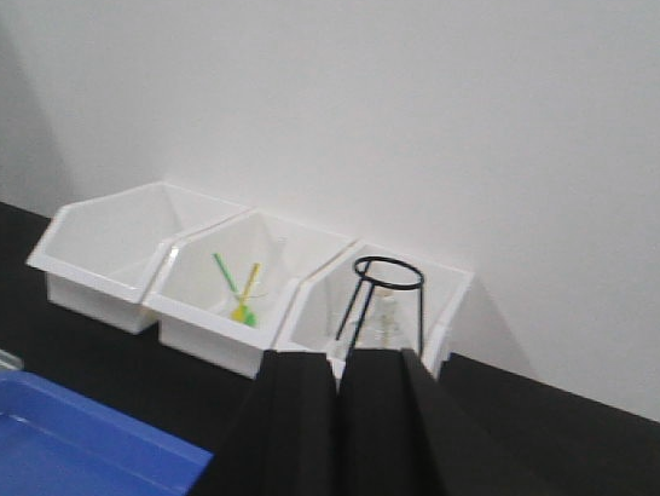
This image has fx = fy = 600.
The camera is separated from the point at (479, 244) by 28.9 inches.
Along the camera's viewing axis, the point at (502, 440) is 24.5 inches out.
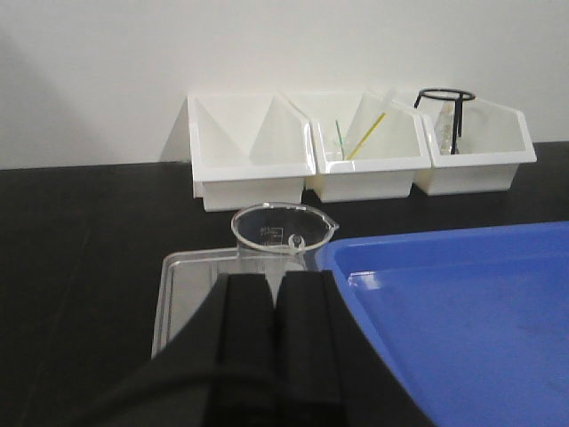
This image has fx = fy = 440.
The camera is separated from the point at (117, 402) by 2.5 inches.
Along the camera's viewing axis, the point at (112, 219) is 21.5 inches out.
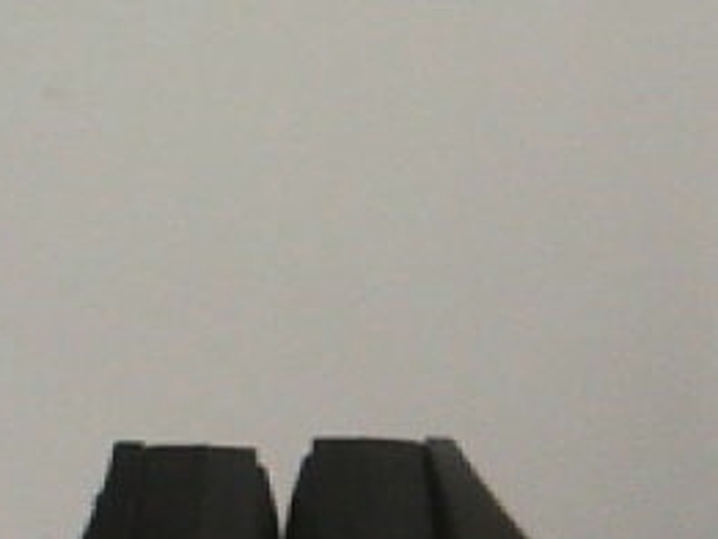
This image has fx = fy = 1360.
The camera is separated from the point at (702, 163) by 31.5 inches.
Along the camera's viewing axis, the point at (45, 48) is 31.5 inches out.
